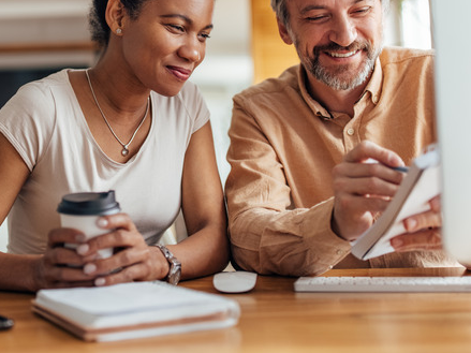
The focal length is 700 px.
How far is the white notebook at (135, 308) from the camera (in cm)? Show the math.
Edges: (43, 317), (236, 302)
Actual span ≈ 22.6 cm
Apparent span = √((236 − 43)² + (317 − 302)²) = 194 px
Depth = focal length × actual span ÷ apparent span = 700 × 22.6 ÷ 194 = 81.5 cm
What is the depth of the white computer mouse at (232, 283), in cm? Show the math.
Edges: (212, 282), (256, 282)
Actual span ≈ 6.8 cm
Apparent span = 256 − 212 = 44 px
Depth = focal length × actual span ÷ apparent span = 700 × 6.8 ÷ 44 = 108.2 cm
